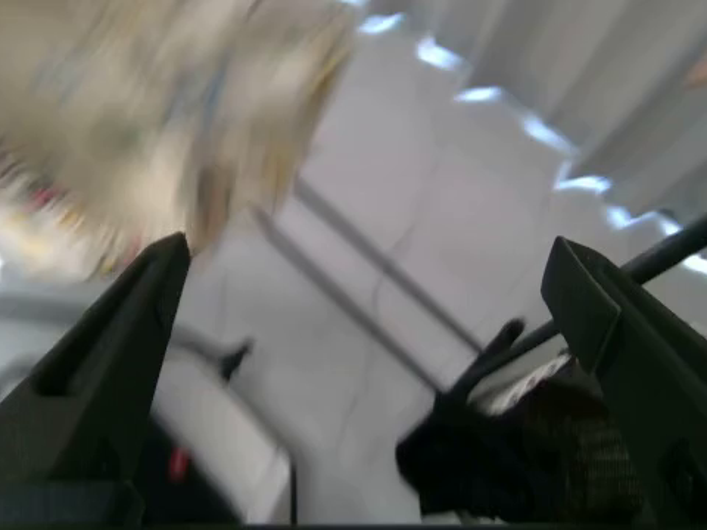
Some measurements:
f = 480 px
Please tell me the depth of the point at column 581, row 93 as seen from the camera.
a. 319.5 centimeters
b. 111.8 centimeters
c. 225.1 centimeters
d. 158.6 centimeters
b
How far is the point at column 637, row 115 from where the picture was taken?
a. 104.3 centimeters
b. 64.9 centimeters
a
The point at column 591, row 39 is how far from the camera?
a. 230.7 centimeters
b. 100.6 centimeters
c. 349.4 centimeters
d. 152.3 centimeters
b
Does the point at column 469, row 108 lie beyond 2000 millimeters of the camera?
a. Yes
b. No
b
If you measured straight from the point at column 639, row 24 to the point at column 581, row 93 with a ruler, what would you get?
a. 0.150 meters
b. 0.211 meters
b
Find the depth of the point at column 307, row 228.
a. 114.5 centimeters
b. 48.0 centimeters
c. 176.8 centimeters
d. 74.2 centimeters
a
